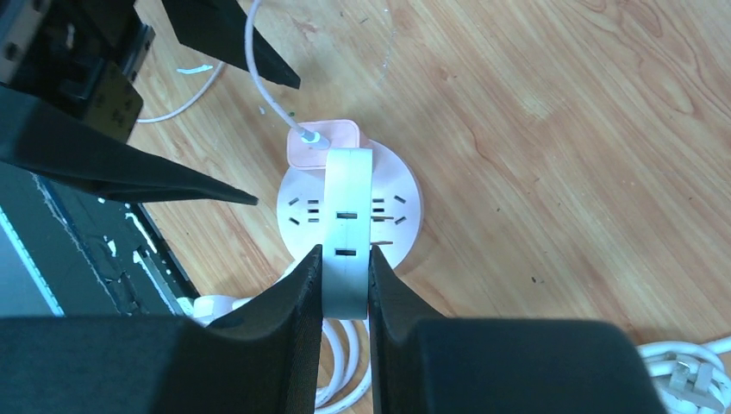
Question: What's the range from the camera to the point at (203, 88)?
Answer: 30.1 cm

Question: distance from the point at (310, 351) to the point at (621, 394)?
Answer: 7.9 cm

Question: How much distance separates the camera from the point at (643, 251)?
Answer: 23.6 cm

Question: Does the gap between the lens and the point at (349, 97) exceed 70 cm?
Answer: no

